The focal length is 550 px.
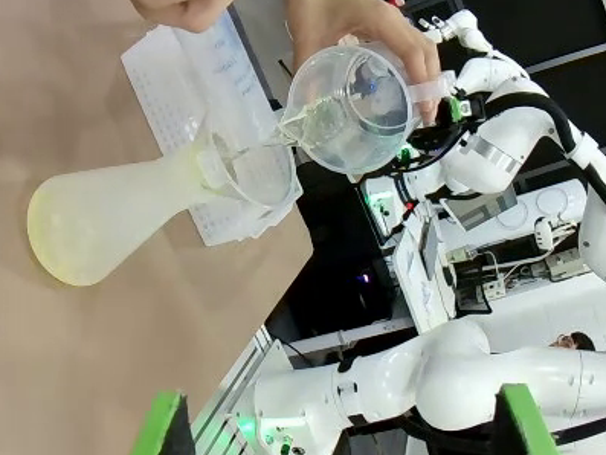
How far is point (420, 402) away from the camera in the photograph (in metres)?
0.745

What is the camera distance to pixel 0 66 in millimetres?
456

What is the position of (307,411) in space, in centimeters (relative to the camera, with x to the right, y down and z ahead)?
(0.5, 29.8, 86.4)

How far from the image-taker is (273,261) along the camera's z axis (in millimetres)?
857

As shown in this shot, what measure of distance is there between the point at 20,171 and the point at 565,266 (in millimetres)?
4694

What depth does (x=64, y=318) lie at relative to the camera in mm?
454

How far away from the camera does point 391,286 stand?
2921mm

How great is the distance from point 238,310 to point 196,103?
0.902 feet

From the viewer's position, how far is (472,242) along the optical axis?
294.8cm

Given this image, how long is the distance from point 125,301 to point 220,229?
7.03 inches

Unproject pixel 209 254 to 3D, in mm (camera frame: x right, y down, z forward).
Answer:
(-120, 34, 702)

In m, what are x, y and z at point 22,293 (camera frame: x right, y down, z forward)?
(-0.235, 0.053, 0.418)

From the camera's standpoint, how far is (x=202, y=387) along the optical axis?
0.599m

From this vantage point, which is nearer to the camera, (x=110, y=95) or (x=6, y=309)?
(x=6, y=309)

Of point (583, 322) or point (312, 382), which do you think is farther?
point (583, 322)

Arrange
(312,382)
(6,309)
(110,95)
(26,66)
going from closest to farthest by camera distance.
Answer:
(6,309) → (26,66) → (110,95) → (312,382)

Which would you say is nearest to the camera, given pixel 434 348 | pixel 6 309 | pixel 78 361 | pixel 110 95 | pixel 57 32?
pixel 6 309

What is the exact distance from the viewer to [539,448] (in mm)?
113

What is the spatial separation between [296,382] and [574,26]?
14.582ft

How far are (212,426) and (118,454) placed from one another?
36.3 cm

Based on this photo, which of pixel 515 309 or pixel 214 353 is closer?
pixel 214 353

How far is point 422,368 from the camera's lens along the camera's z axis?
2.713ft

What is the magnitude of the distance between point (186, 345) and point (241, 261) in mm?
192
